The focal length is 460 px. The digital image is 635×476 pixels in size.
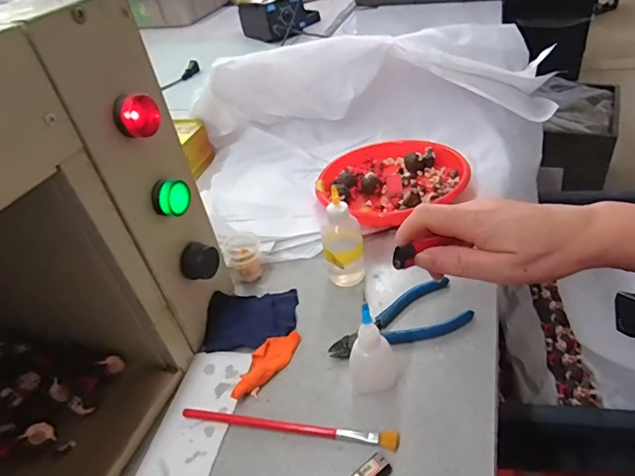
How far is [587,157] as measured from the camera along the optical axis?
1465 millimetres

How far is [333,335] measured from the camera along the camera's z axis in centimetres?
41.2

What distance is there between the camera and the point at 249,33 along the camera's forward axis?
1.191m

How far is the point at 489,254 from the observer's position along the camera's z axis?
0.308 m

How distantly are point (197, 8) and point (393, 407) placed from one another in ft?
4.577

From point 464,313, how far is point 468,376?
0.060m

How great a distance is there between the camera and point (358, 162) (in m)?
0.613

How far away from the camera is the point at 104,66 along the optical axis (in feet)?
0.971

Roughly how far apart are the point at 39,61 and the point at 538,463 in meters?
0.575

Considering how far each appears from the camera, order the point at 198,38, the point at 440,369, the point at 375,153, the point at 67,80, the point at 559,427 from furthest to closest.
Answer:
the point at 198,38
the point at 375,153
the point at 559,427
the point at 440,369
the point at 67,80

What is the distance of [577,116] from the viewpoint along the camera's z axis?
1545 millimetres

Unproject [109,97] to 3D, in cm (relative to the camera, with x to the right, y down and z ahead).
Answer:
(-13.2, -9.0, 30.0)

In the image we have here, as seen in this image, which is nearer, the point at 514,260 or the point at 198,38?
the point at 514,260

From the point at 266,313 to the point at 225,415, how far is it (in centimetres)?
10.4

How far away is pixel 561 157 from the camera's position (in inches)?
58.43

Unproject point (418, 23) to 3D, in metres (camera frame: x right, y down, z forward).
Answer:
(0.281, -0.595, 1.256)

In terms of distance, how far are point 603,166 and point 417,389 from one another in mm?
1470

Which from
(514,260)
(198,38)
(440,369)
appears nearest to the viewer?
(514,260)

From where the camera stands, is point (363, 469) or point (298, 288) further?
point (298, 288)

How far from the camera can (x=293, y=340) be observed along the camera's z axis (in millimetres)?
407

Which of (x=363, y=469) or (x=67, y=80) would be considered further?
(x=363, y=469)

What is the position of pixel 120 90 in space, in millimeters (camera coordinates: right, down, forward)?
(-127, -96, 305)

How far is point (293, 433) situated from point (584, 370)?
1.427ft
